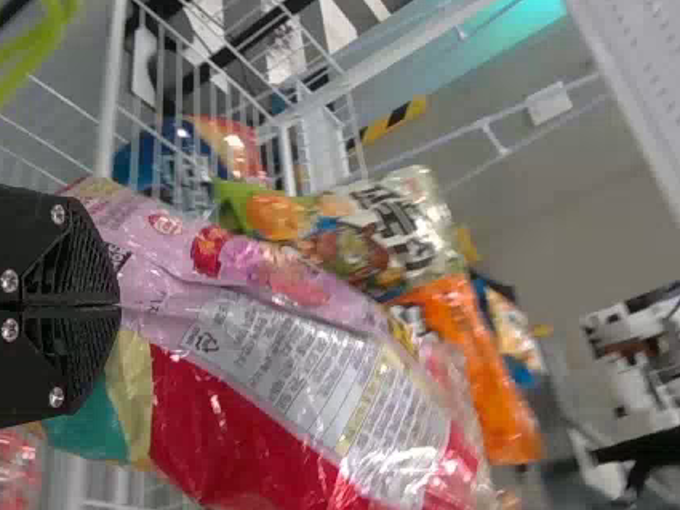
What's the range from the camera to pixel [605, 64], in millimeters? 566 millimeters.
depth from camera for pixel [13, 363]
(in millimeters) 123 millimeters.
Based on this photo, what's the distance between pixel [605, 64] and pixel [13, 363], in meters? 0.566 meters.
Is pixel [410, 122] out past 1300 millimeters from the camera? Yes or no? Yes.
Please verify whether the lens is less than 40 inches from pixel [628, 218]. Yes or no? No.
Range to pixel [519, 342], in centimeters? 168.0 centimeters.
